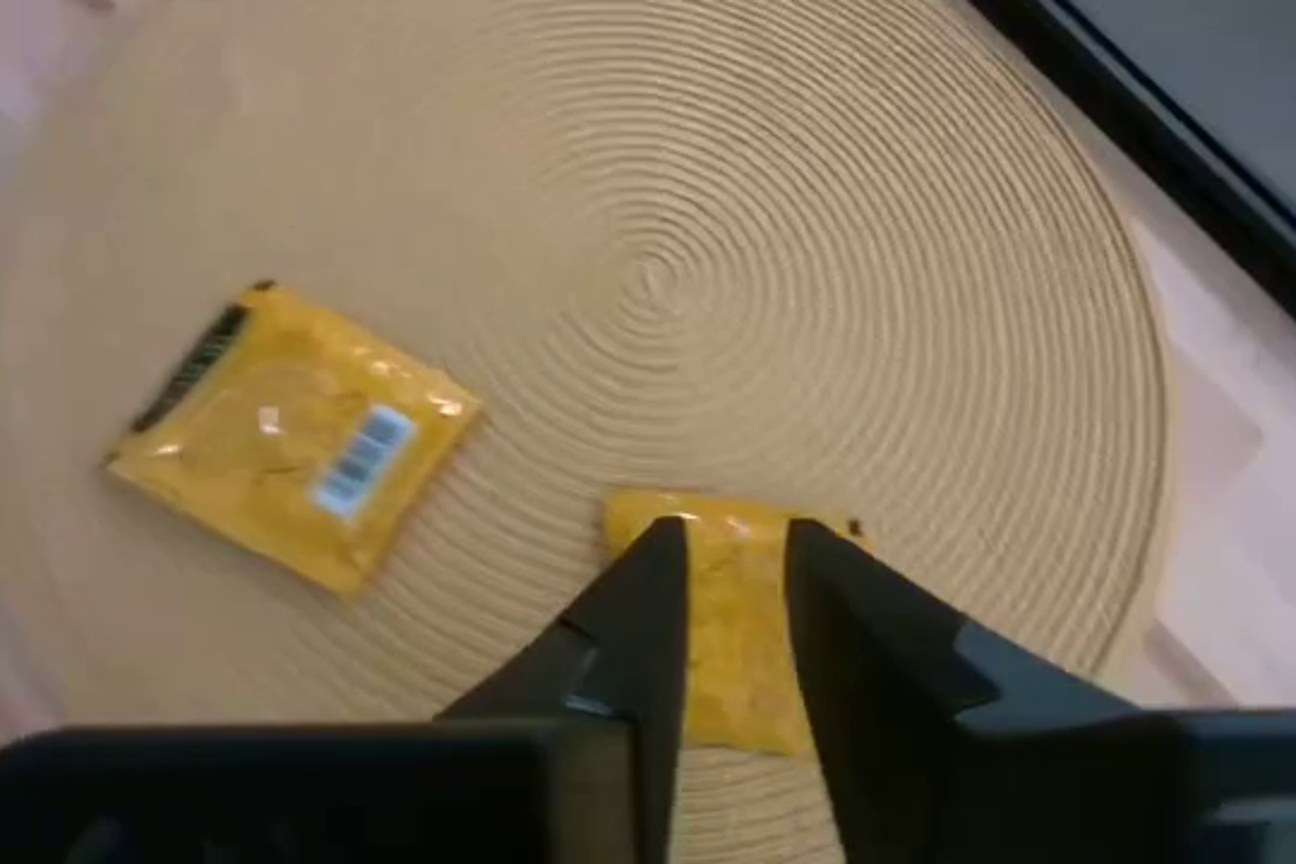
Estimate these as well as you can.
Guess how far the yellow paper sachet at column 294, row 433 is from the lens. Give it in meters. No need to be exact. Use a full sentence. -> The yellow paper sachet at column 294, row 433 has a depth from the camera of 0.20 meters.
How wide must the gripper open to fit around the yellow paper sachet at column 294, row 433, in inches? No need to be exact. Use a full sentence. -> For the yellow paper sachet at column 294, row 433, the width is 3 inches.
